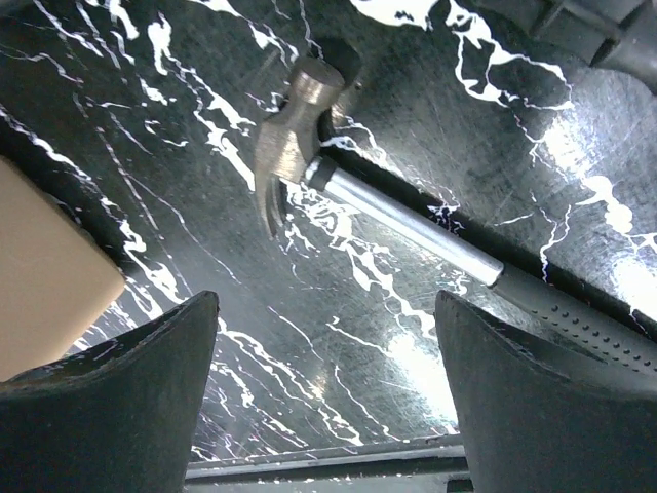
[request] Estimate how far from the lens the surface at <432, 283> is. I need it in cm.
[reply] 20.2cm from the camera.
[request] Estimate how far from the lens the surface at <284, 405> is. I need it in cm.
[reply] 32.1cm from the camera.
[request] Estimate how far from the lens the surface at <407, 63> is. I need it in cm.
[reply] 14.5cm from the camera.
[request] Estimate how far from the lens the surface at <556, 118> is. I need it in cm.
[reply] 14.1cm from the camera.
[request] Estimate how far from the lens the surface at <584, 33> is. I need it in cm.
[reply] 11.5cm from the camera.
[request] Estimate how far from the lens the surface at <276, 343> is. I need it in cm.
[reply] 27.5cm from the camera.
